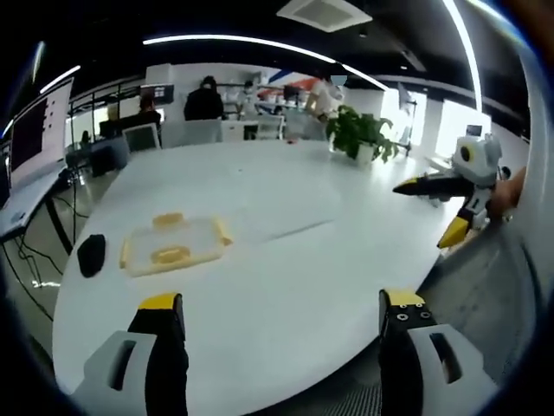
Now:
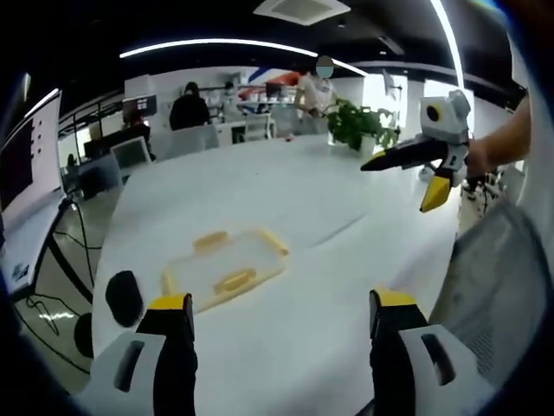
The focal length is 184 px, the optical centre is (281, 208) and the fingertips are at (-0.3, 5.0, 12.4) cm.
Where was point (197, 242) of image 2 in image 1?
[156, 219]
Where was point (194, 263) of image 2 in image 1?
[151, 238]
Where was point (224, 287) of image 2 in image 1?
[159, 258]
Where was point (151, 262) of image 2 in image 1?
[121, 231]
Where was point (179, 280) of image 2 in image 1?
[136, 250]
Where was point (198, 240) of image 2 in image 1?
[157, 217]
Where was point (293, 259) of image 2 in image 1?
[234, 249]
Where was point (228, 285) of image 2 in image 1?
[163, 258]
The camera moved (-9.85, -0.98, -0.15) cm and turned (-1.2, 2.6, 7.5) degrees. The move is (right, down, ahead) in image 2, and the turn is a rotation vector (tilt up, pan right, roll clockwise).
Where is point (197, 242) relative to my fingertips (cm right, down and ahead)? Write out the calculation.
In image 1: (156, 219)
Lens distortion: too large to triangulate
Depth ≈ 26.6 cm
Right of the camera ≈ -13.2 cm
Down from the camera ≈ 5.3 cm
From the fingertips = (right, down, depth) - fingertips = (-13.2, 5.3, 26.6) - (-0.3, 5.0, 12.4) = (-12.9, 0.3, 14.2) cm
Between the fingers? no
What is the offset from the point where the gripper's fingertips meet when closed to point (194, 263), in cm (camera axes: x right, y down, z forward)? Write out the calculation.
In image 1: (151, 238)
Lens distortion: too large to triangulate
Depth ≈ 26.4 cm
Right of the camera ≈ -14.1 cm
Down from the camera ≈ 8.9 cm
From the fingertips = (right, down, depth) - fingertips = (-14.1, 8.9, 26.4) - (-0.3, 5.0, 12.4) = (-13.8, 3.9, 14.0) cm
Between the fingers? no
